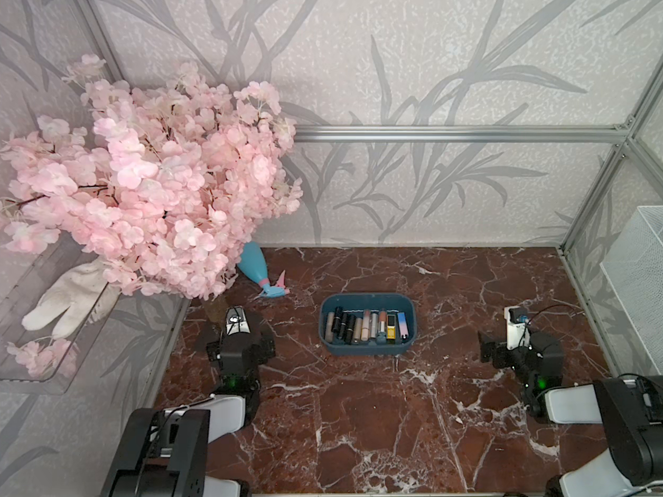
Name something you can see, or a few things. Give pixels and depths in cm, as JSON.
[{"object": "beige nude lipstick tube", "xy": [328, 336], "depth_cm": 100.6}, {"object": "pink cherry blossom tree crown", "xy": [182, 211], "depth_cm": 64.8}, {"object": "dark square tree base", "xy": [212, 340], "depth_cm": 85.4}]
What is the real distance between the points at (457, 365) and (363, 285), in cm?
34.7
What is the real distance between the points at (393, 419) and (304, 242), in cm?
64.0
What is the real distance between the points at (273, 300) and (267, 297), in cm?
2.5
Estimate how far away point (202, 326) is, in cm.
105.3
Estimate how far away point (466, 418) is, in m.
0.888
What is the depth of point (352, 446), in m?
0.849
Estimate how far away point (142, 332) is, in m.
0.996
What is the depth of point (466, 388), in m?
0.935
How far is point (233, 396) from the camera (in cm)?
64.5
